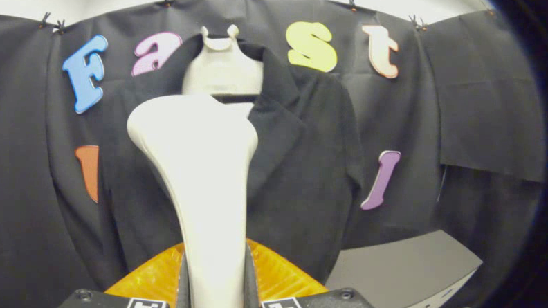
**Question:** Where along the depth axis is the steamer at column 200, row 178, counting from the camera?
**Answer:** The steamer at column 200, row 178 is at a depth of 12.1 centimeters.

**Question:** What's the as-the-crow-flies distance from the dark jacket at column 303, row 178 to the steamer at column 200, row 178?
**Answer:** In the real scene, the dark jacket at column 303, row 178 and the steamer at column 200, row 178 are separated by 20.1 centimeters, point to point.

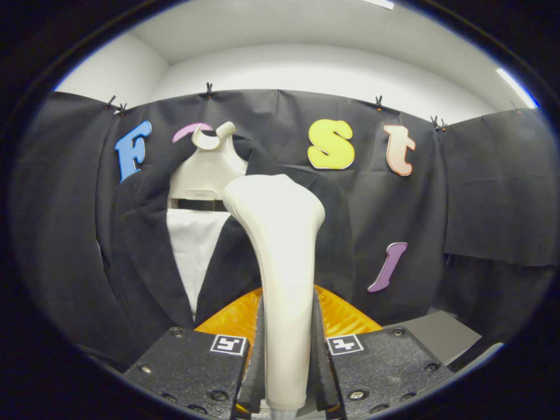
**Question:** Where along the depth axis is the cream garment steamer at column 282, row 262, counting from the camera?
**Answer:** The cream garment steamer at column 282, row 262 is at a depth of 11.8 centimeters.

**Question:** What's the as-the-crow-flies distance from the dark jacket at column 146, row 256 to the white panel at column 193, row 251?
**Answer:** In the real scene, the dark jacket at column 146, row 256 and the white panel at column 193, row 251 are separated by 7.4 centimeters, point to point.

